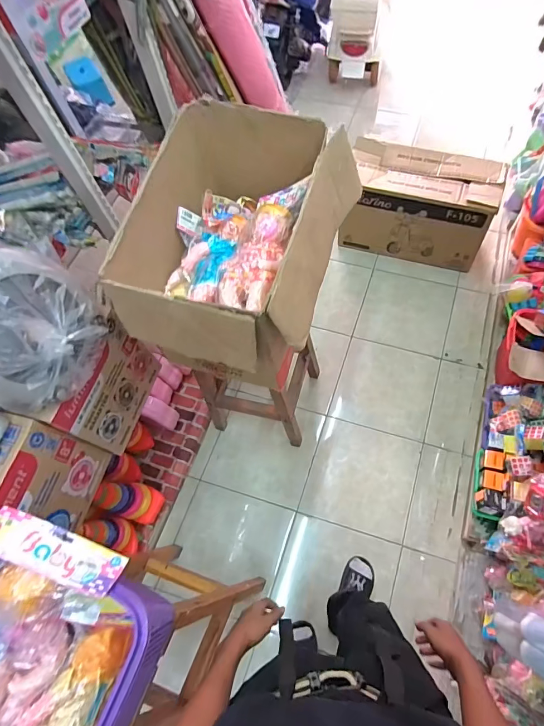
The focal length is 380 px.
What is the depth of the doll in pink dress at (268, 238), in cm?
75.6
